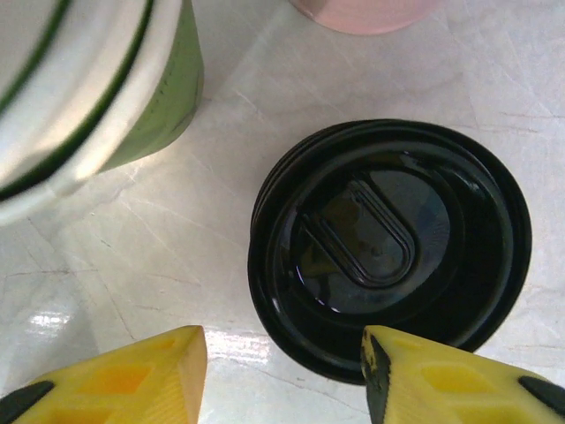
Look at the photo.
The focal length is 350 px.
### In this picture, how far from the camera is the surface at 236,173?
Roughly 157 millimetres.

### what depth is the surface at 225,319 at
Roughly 168 millimetres.

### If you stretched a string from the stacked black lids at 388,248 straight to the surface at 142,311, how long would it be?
Just about 117 millimetres.

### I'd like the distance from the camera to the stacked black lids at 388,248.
Roughly 131 millimetres.

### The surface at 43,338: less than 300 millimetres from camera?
Yes.

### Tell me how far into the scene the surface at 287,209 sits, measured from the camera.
The surface at 287,209 sits about 105 millimetres away.

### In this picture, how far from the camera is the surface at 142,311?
Maybe 165 millimetres.

